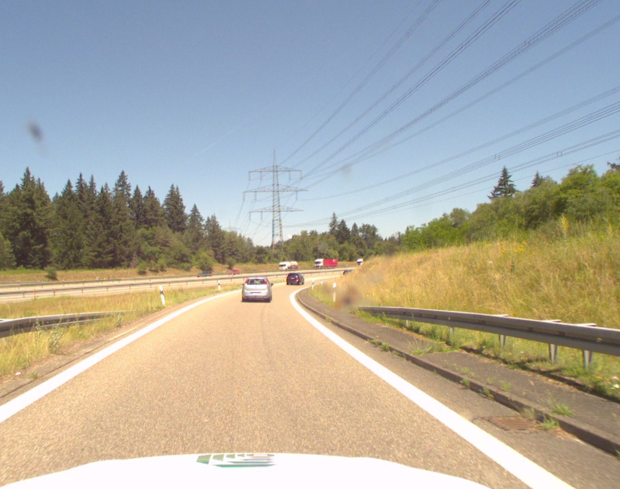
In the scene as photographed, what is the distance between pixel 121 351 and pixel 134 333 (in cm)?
299

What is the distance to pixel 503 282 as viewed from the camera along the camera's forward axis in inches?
583

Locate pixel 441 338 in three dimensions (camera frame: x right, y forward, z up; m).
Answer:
(2.57, 10.29, -1.92)

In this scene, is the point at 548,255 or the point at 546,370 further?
the point at 548,255

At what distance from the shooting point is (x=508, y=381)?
677 cm

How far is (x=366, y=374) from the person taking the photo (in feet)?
25.4

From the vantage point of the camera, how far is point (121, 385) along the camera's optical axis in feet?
20.6

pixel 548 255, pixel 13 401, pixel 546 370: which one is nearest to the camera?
pixel 13 401

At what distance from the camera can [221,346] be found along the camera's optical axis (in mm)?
10181

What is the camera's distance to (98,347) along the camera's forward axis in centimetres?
976

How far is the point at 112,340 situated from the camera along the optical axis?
10.6 meters

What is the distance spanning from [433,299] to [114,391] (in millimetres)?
12364

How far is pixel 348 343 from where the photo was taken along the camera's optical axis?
1115 centimetres

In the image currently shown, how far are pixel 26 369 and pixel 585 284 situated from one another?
12.0 meters

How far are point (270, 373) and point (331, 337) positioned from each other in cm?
466

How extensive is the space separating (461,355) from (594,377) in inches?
74.8

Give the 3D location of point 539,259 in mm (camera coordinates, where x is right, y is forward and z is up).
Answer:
(6522, 15445, -473)

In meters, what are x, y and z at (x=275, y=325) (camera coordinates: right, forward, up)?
(-1.18, 14.87, -2.51)

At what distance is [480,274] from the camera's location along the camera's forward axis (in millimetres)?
17688

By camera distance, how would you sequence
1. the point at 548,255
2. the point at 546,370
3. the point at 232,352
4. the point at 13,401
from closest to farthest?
the point at 13,401 < the point at 546,370 < the point at 232,352 < the point at 548,255

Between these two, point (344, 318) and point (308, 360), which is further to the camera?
point (344, 318)

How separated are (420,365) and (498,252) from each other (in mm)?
10894

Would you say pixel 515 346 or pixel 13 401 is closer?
pixel 13 401
